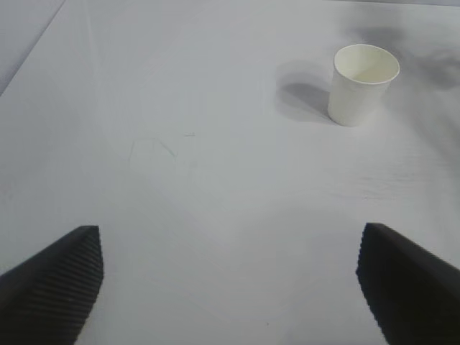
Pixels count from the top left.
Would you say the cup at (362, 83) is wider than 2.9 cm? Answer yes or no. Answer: Yes
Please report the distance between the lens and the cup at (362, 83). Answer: 41.9 cm, roughly.
